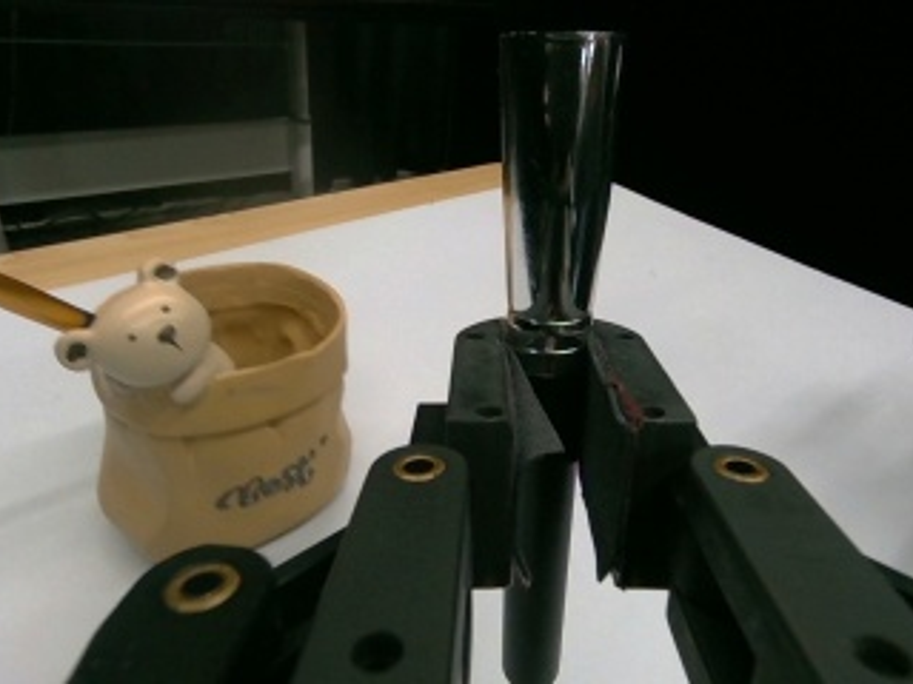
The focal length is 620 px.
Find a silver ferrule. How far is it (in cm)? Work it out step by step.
Pixel: (560, 64)
Edge pixels: (503, 193), (609, 193)
Apparent size = 609 - 503 = 106 px
Actual size: about 1.5 cm
Depth = focal length * actual size / apparent size = 620 * 1.5 / 106 = 8.8 cm
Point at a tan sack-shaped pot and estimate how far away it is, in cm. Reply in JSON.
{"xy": [223, 465], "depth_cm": 18.3}
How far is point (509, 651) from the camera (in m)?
0.105
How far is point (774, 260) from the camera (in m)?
0.488
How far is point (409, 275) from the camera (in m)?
0.394
